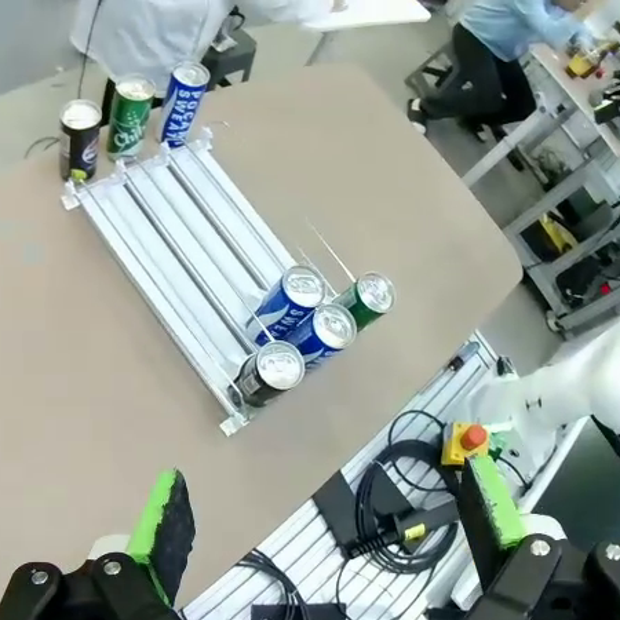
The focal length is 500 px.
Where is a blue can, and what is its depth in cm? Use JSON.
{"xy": [188, 83], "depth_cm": 59.5}
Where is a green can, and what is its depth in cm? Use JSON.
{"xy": [132, 95], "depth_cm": 55.1}
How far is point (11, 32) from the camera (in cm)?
165.2
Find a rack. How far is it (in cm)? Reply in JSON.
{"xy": [192, 241], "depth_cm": 65.4}
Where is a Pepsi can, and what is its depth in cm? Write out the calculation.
Location: (325, 331)
Opposite edges: (310, 316), (336, 352)
Span in pixels = √((336 − 310)² + (352 − 316)²) = 44 px
Physical span ≈ 4.6 cm
Distance = focal length × physical span / span in pixels = 500 × 4.6 / 44 = 52.3 cm
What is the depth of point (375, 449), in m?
0.825
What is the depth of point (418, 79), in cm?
250.6
